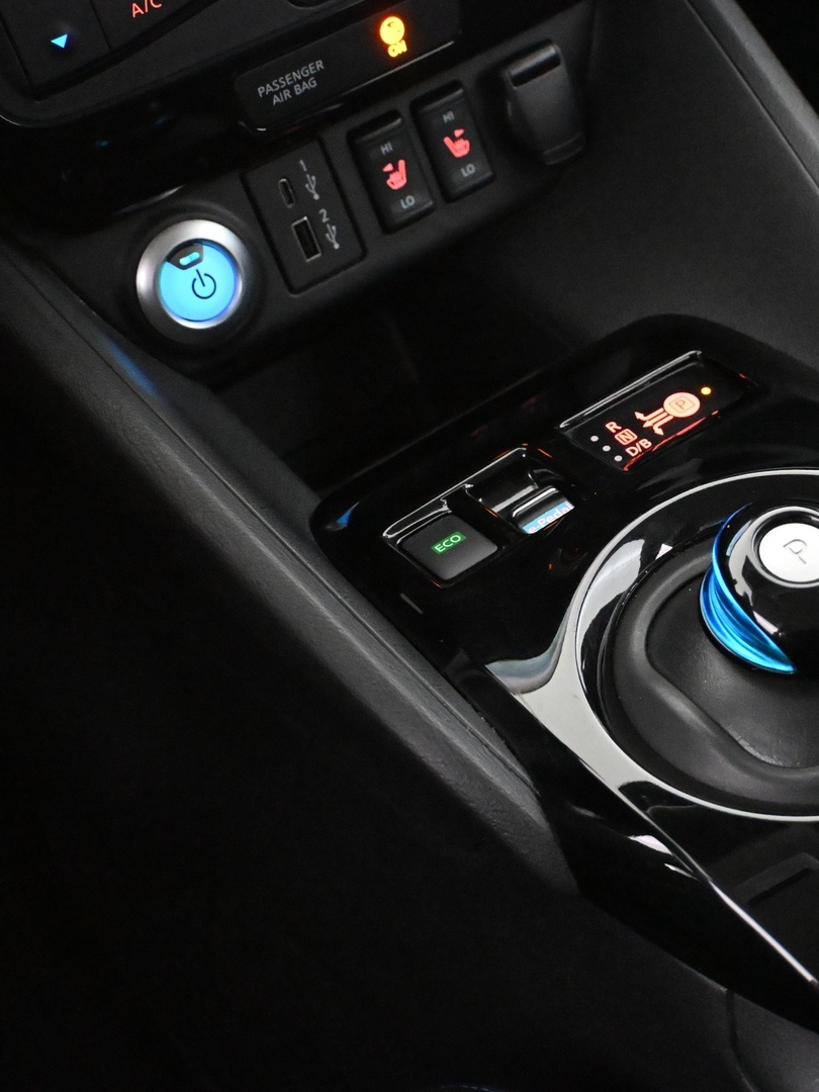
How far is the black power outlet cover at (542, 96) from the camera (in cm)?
62.3
